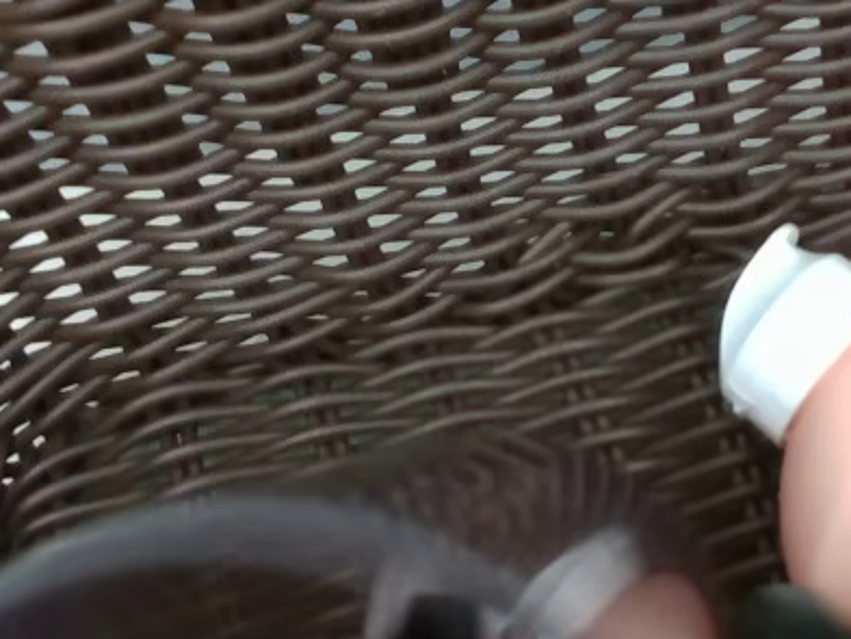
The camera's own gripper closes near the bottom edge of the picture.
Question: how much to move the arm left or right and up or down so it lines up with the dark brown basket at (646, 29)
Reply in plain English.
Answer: The alignment correction needed for the dark brown basket at (646, 29) in the gripper's own frame is 1.0 centimeters right and 3.0 centimeters up.

